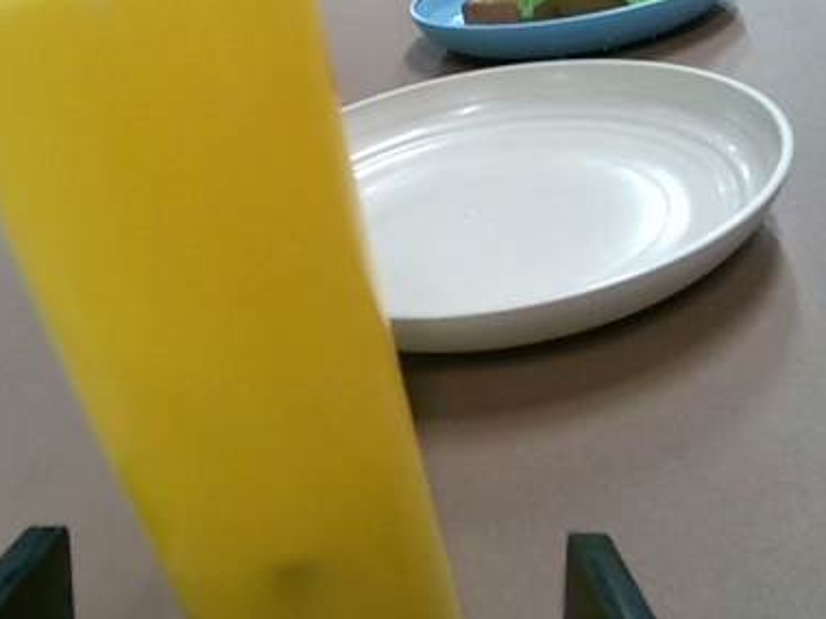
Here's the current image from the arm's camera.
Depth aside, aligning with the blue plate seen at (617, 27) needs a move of 13.4 cm to the right and 13.8 cm up.
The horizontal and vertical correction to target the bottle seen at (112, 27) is 1.6 cm to the left and 9.0 cm up.
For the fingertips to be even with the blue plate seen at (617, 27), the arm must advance 28.3 cm.
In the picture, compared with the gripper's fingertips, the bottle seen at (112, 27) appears higher.
